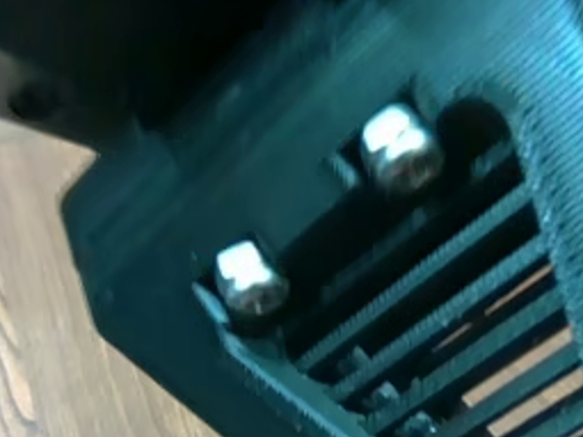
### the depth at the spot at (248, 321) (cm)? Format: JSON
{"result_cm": 7.8}

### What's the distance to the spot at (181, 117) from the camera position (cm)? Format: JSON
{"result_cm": 8.1}

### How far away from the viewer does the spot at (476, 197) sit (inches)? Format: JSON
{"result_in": 2.7}

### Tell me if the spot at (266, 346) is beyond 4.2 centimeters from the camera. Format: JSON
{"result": true}

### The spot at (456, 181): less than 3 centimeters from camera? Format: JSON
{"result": false}

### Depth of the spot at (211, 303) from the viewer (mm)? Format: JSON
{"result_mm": 79}

